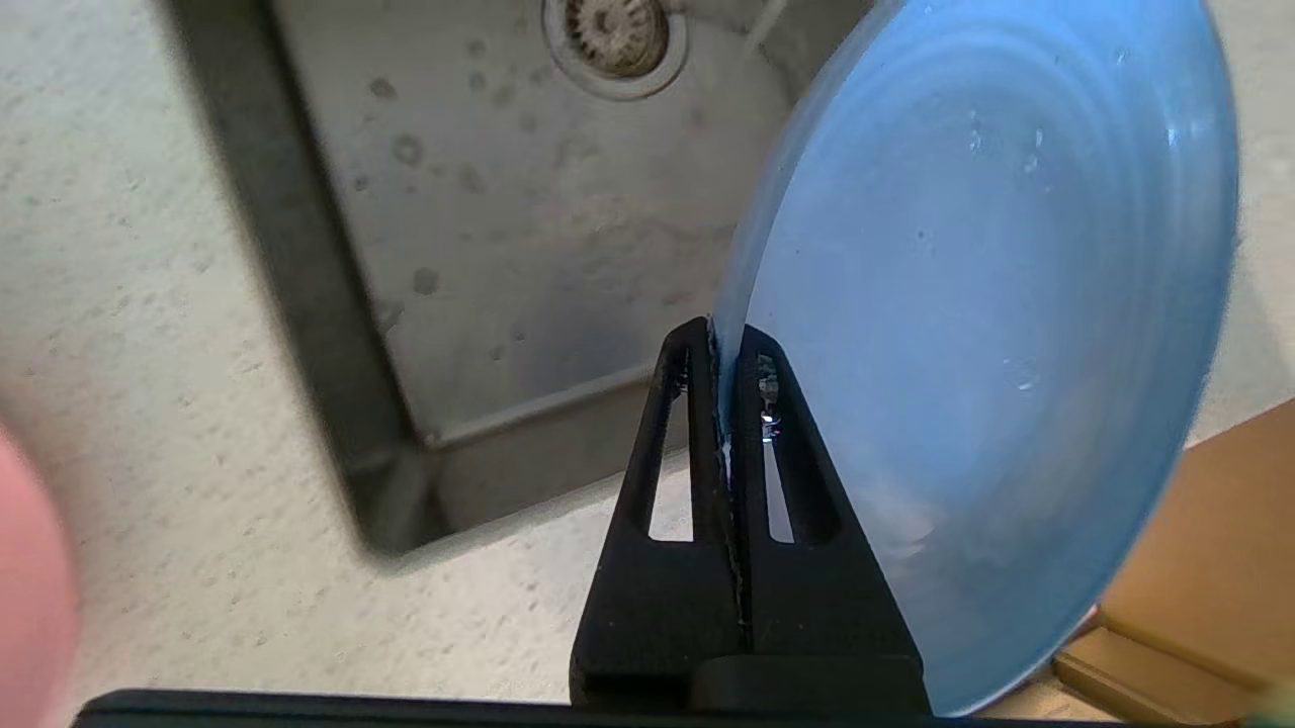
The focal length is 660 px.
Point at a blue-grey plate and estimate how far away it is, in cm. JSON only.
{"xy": [982, 259], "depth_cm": 19.3}
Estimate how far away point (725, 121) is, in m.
0.54
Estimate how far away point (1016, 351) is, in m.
0.21
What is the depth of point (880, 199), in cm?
16.7
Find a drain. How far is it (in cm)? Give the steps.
Position in the image: (618, 38)
Opposite edges: (550, 50), (685, 50)
Size in the image = 685 - 550 = 135 px
Physical size ~ 10.7 cm
Depth = focal length * physical size / size in the image = 660 * 10.7 / 135 = 52.3 cm
